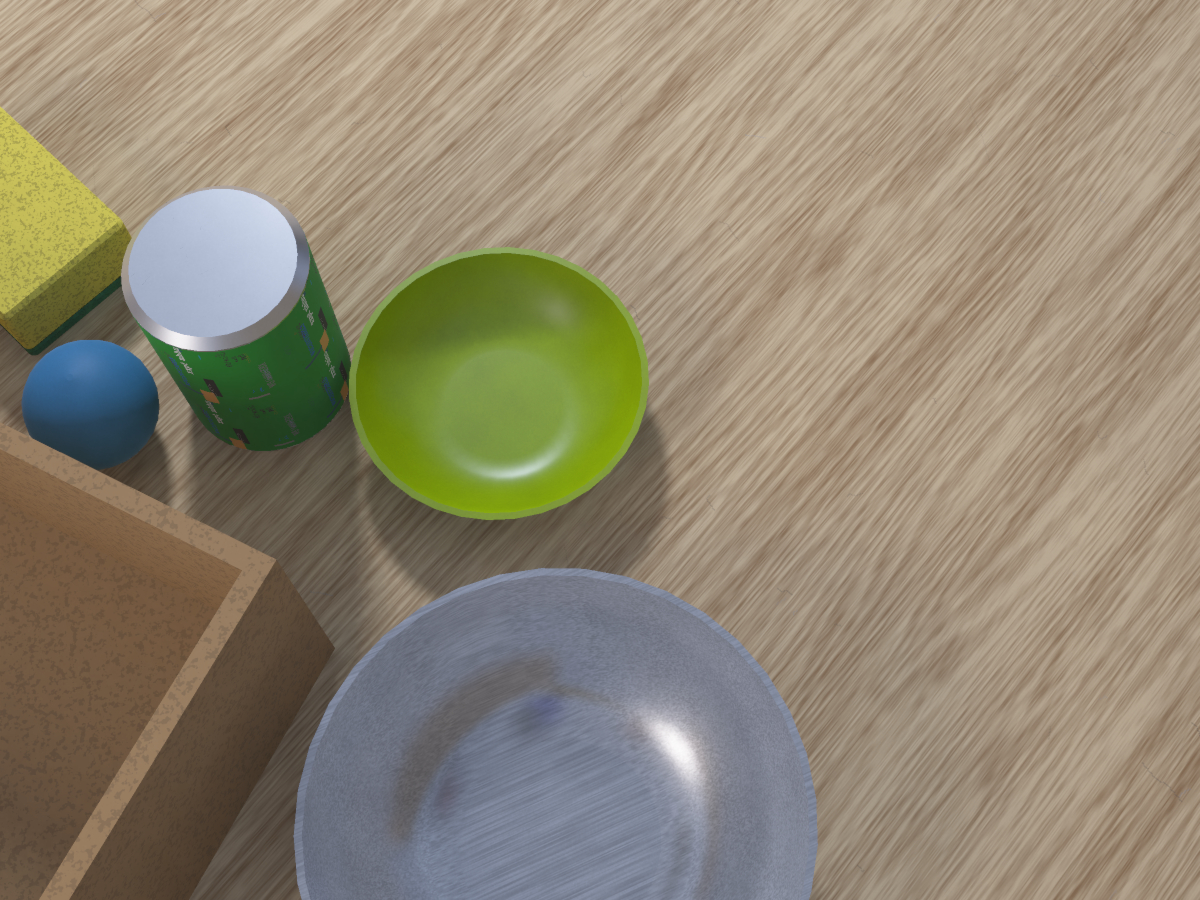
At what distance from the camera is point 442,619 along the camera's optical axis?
23.89 inches

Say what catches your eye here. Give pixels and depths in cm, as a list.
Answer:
- ball (91,402): 64.2 cm

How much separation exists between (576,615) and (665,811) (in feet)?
0.29

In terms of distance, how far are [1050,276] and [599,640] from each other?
279 millimetres

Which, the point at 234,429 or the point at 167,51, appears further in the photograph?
the point at 167,51

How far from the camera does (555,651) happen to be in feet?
2.07

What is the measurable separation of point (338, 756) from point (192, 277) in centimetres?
19.4

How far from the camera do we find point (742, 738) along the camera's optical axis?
1.991 ft

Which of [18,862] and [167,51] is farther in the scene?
[167,51]

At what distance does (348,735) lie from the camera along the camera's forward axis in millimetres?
596

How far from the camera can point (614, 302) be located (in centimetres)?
68.2

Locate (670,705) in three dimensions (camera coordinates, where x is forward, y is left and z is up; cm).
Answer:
(62.6, -2.9, -10.4)

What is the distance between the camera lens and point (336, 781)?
592mm

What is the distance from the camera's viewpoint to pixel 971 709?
2.106ft

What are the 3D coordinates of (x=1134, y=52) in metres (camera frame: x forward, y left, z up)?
(0.766, -0.265, 0.197)

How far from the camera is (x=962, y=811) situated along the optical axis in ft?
2.05

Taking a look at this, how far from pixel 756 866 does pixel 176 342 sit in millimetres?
300

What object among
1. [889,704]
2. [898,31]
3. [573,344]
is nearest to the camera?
[889,704]
